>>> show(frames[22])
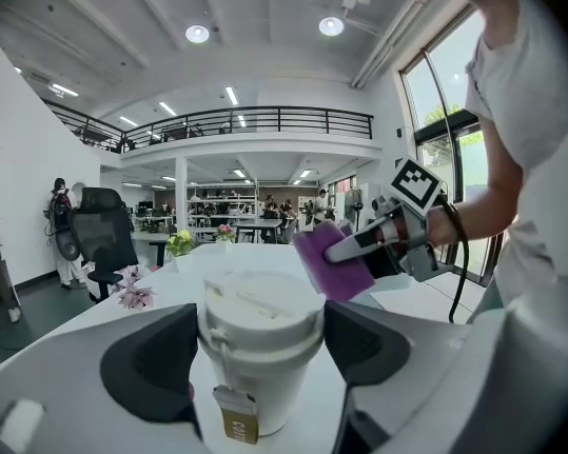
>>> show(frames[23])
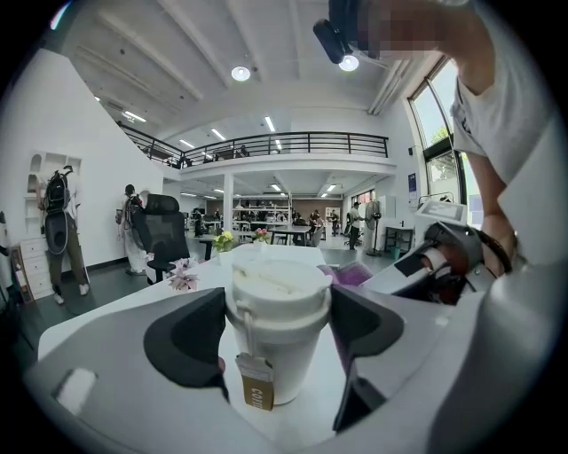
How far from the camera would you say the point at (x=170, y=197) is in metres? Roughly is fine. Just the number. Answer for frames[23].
1.0
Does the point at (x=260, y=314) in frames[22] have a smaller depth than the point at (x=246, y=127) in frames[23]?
yes
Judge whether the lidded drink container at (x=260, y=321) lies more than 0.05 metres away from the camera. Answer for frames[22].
yes
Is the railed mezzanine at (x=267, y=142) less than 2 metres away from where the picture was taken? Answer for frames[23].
no
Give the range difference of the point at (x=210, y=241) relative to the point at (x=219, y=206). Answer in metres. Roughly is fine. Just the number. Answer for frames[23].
-6.2
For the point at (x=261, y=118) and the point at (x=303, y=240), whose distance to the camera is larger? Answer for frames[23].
point at (x=261, y=118)
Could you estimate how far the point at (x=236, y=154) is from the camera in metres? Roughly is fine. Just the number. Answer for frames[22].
3.9
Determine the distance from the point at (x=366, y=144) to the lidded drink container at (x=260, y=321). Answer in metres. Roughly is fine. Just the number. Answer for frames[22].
4.9
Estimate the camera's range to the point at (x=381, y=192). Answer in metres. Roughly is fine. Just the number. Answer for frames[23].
4.2
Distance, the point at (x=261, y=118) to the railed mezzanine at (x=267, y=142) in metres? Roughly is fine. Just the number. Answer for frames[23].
2.4
